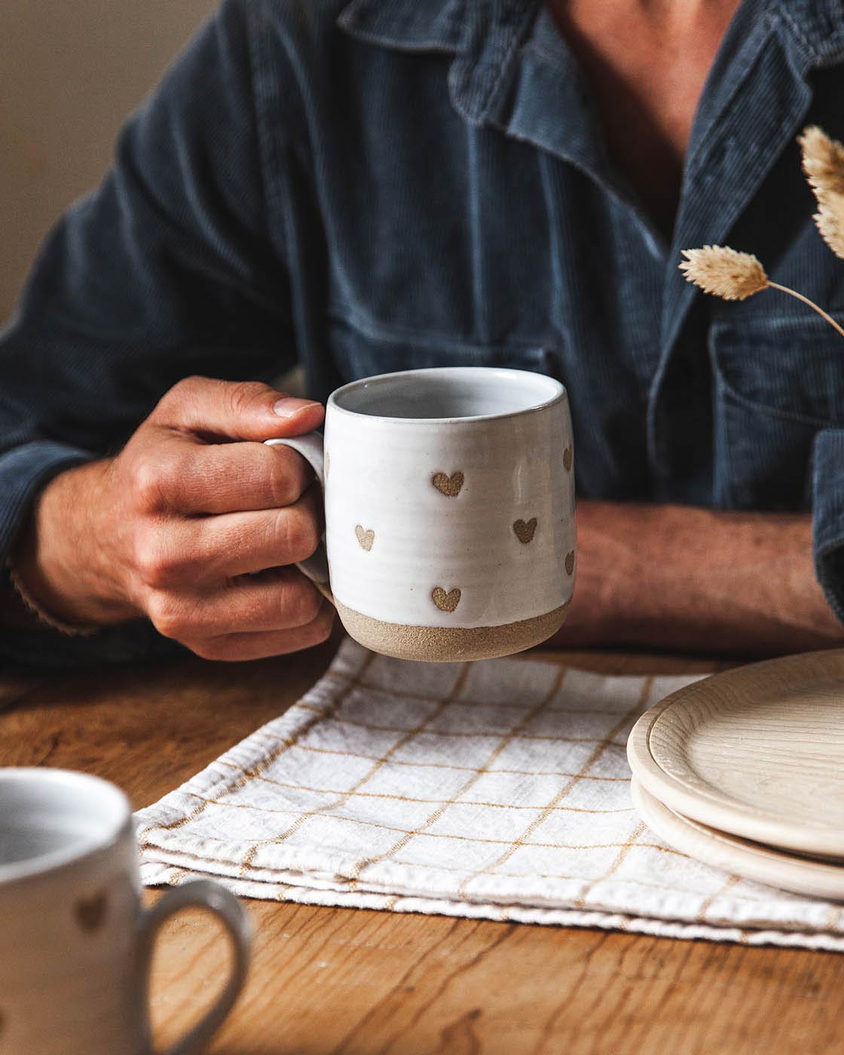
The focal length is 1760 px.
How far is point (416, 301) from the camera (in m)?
0.96
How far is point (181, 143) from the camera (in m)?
0.96
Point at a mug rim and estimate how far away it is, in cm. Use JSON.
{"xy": [455, 371], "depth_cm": 67.0}
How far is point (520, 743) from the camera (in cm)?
70.6
